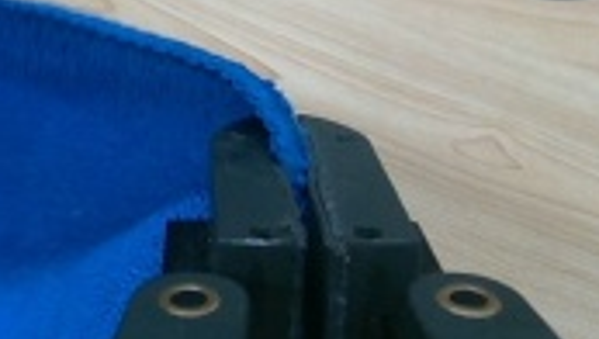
Operator: Which of the two, the surface at 586,264 or the surface at 562,46, is further from the camera? Use a full sentence.
Robot: Between the surface at 586,264 and the surface at 562,46, the one lying at greater depth is the surface at 562,46.
Operator: Which of the two, the surface at 320,160 or the surface at 555,205, is further from the camera? Use a full sentence.
Robot: Between the surface at 320,160 and the surface at 555,205, the one lying at greater depth is the surface at 555,205.
Operator: distance from camera to the surface at 444,126, in mm? Use a full sentence.
Robot: The surface at 444,126 sits 252 mm from the camera.
Operator: In three-dimensional space, how far apart are the surface at 562,46 and the surface at 444,126, in mm? Use a full sentence.
Robot: The distance separating the surface at 562,46 and the surface at 444,126 is roughly 55 mm.
Operator: Along the viewing direction, how far away is the surface at 444,8, in mm? Use a full sentence.
Robot: Seen from the camera, the surface at 444,8 lies at a depth of 281 mm.
